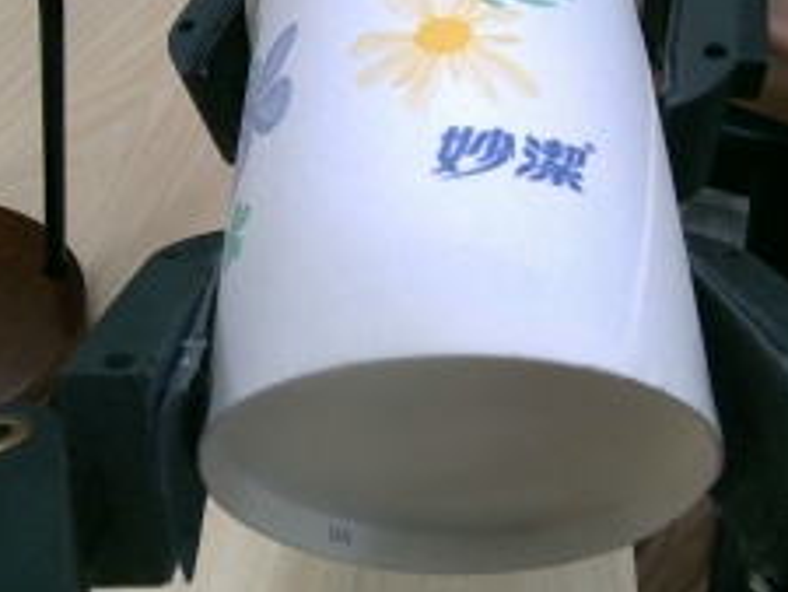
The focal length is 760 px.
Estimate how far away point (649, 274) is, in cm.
6.6
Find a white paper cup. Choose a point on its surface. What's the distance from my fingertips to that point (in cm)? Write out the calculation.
Where the fingertips would meet: at (436, 289), depth ≈ 11.4 cm
White paper cup: at (460, 422), depth ≈ 6.5 cm
Forward = object depth - fingertip depth = 6.5 - 11.4 = -4.9 cm
Right of the fingertips ≈ -0.2 cm
Down from the fingertips ≈ 0.8 cm
Distance = √(forward² + right² + down²) = √((-4.9)² + (-0.2)² + 0.8²) = 5.0 cm
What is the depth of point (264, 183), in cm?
7.5
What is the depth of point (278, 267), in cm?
6.7
